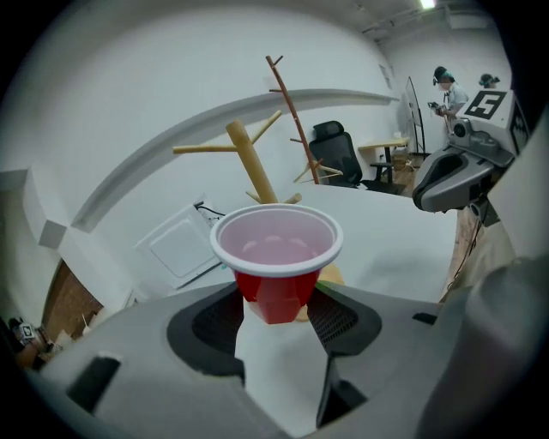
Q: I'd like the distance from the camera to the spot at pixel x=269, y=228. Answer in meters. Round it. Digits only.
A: 0.10
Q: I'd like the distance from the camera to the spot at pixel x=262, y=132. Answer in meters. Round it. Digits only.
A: 0.15
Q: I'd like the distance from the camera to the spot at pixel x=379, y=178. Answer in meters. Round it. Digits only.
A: 1.09
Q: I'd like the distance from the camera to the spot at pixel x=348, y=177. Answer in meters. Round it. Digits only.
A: 1.23
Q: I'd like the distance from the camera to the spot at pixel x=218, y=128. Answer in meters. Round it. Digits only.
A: 0.82
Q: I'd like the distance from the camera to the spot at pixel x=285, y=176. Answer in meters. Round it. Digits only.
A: 1.13
